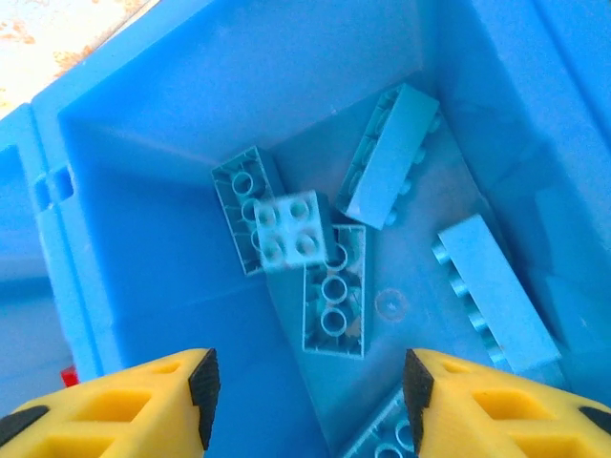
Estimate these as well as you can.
In this picture, how far from the camera is the small square brick? Answer in cm. Number only.

17.0

narrower than 8.3 cm, the small square brick? Answer yes or no.

yes

